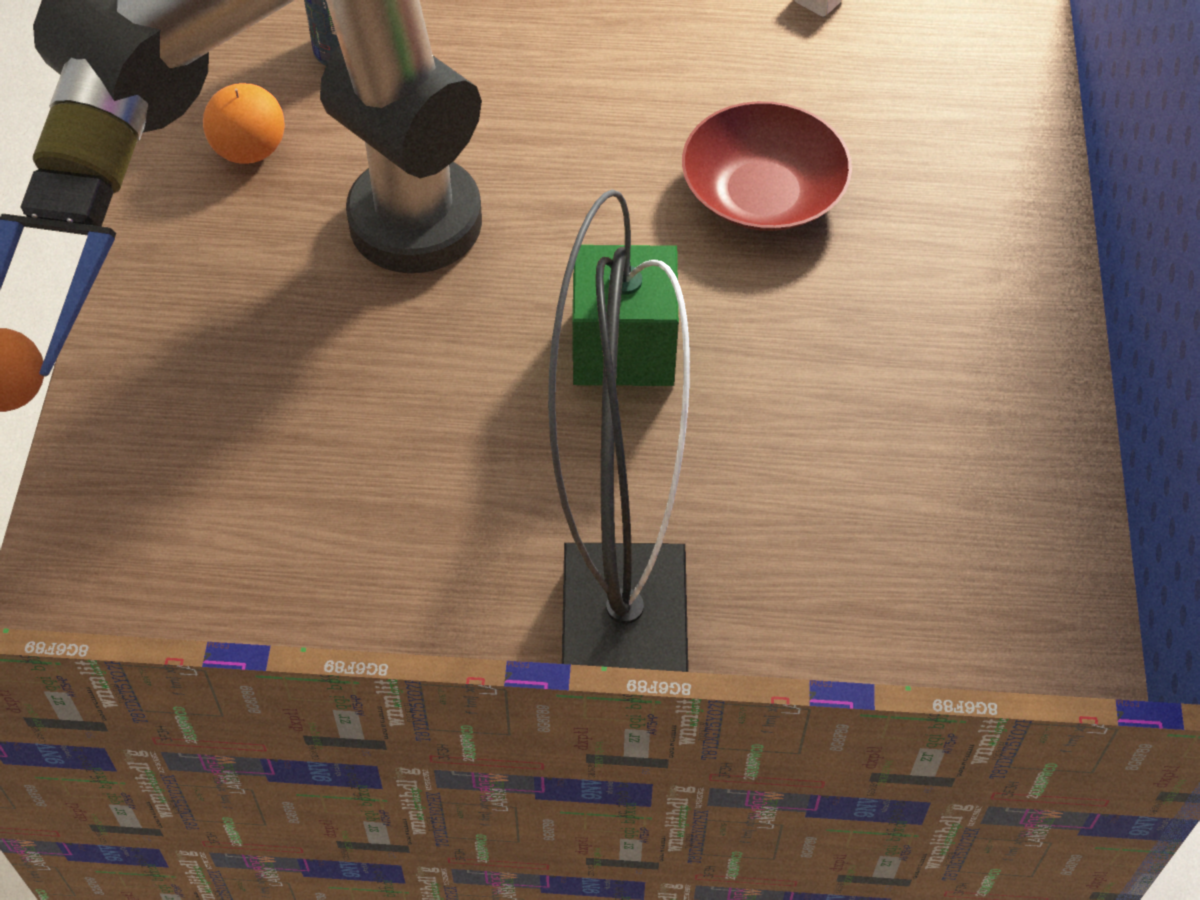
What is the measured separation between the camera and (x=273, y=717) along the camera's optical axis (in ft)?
4.334

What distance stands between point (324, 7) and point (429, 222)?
265 mm

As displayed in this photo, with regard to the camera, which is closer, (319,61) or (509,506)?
(509,506)

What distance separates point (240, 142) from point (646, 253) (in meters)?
0.427

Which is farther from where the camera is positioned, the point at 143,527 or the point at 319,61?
the point at 319,61

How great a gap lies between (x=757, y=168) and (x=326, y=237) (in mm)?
426

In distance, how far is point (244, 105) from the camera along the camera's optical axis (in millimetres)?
1714

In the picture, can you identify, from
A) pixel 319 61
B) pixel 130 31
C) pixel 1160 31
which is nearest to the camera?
pixel 130 31

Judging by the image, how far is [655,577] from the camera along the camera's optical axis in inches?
57.34

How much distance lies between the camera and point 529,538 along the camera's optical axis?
1.532m

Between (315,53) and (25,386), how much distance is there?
1.961 ft

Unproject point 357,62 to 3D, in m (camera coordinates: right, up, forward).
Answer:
(-0.202, 0.323, 1.495)

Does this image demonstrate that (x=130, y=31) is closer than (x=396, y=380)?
Yes

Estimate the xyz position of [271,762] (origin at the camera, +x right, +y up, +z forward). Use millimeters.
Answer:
(-255, -243, 1391)

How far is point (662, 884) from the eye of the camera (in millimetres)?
1556

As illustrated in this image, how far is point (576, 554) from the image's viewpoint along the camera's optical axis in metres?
1.468

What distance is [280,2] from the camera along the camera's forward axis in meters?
1.413

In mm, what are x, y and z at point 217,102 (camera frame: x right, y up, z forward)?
(-367, 334, 1720)

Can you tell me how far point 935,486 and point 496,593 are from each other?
1.295 feet

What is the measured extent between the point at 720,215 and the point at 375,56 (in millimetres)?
375

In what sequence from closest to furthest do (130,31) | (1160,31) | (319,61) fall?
(130,31)
(1160,31)
(319,61)

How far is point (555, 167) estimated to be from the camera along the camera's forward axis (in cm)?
176.7

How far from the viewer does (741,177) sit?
175.6 centimetres
